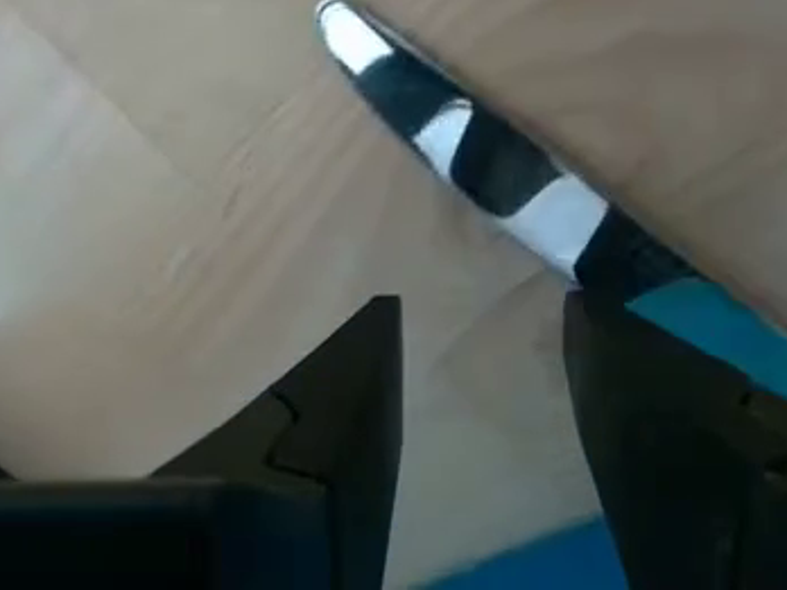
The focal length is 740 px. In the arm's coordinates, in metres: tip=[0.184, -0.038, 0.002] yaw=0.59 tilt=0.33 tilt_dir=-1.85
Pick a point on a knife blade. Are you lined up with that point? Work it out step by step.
Knife blade: at (457, 148)
Spot straight below the gripper: (498, 238)
Offset right in the image: about -0.007 m
Offset up in the image: about 0.019 m
Image right, in the arm's axes = (cos(yaw), sin(yaw)) = (cos(0.59), sin(0.59)) = (0.831, 0.556)
Image up, in the arm's axes = (-sin(yaw), cos(yaw)) = (-0.556, 0.831)
Move = offset right * image right + offset up * image up = -0.007 * (0.831, 0.556) + 0.019 * (-0.556, 0.831) = (-0.016, 0.012) m
Goal = tip + move = (0.184, -0.038) + (-0.016, 0.012) = (0.168, -0.026) m
Length of the move = sqrt((-0.016)^2 + 0.012^2) = 0.02000 m
Lined up (within 0.02 m)? 0.02000 >= 0.02, so no
